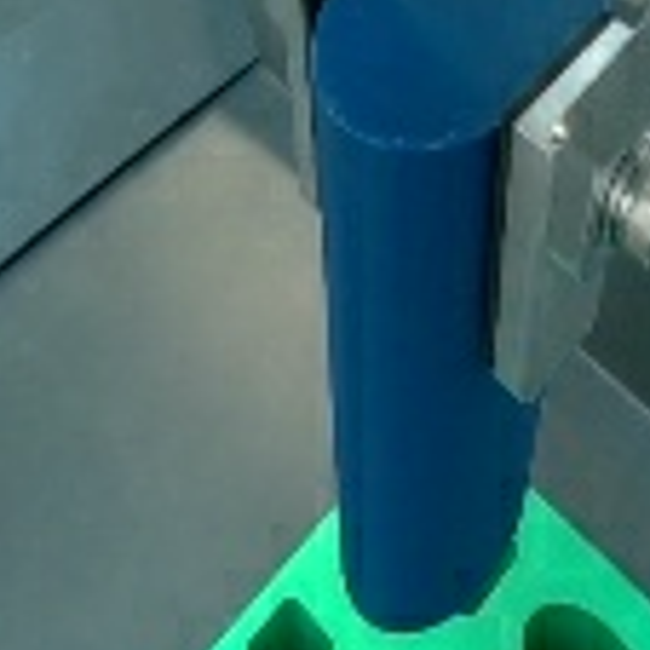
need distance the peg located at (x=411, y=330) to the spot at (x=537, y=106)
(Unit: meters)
Around 0.03 meters.
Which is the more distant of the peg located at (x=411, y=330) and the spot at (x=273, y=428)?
The spot at (x=273, y=428) lies farther out.
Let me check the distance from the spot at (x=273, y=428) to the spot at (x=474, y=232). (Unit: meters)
Best guess: 0.36 meters.
